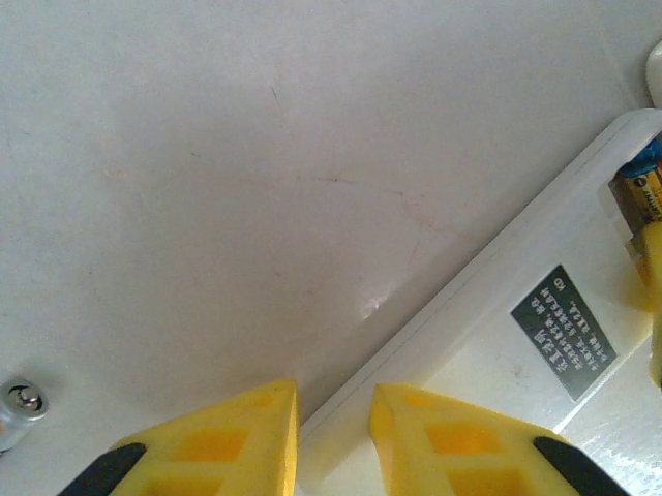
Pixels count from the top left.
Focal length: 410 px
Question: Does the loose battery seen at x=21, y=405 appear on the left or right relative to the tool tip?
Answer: Left for the loose battery seen at x=21, y=405.

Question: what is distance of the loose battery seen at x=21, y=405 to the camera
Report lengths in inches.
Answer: I'd estimate 3 inches.

